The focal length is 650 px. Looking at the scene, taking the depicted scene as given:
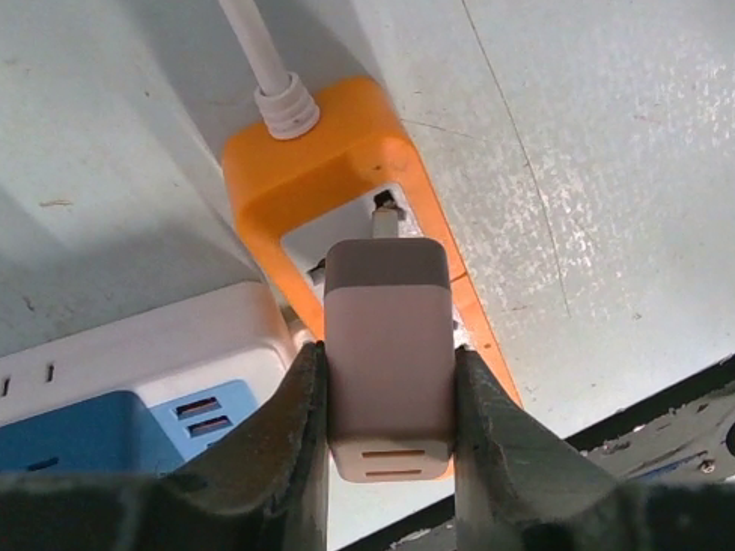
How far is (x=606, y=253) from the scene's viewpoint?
0.245 m

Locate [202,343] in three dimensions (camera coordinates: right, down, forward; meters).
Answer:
(-0.048, 0.020, 0.191)

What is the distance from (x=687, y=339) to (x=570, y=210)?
0.123 meters

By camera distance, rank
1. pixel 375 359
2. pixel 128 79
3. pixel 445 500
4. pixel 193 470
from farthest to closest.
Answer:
1. pixel 445 500
2. pixel 128 79
3. pixel 375 359
4. pixel 193 470

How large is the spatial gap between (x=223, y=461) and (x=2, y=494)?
0.050m

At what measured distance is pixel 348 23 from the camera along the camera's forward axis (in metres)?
0.164

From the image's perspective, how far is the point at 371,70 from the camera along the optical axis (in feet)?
0.570

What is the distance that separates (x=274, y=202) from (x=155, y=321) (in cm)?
6.8

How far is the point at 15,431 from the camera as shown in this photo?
0.179m

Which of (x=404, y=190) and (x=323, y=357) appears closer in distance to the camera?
(x=323, y=357)

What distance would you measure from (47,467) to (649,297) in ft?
0.754

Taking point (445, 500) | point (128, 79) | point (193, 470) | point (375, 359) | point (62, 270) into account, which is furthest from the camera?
point (445, 500)

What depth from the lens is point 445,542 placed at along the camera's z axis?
368 mm

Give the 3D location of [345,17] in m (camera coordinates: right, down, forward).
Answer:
(-0.005, -0.065, 0.163)

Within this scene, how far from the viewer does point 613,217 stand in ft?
0.766

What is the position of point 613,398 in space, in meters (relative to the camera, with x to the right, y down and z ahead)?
(0.124, 0.062, 0.318)

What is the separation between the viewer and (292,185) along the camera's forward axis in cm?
15.7

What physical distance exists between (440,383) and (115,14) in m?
0.110

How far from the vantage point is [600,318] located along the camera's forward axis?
0.271m

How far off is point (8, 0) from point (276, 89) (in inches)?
2.32

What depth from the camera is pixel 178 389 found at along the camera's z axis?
0.626 feet

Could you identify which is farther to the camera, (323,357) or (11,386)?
(11,386)
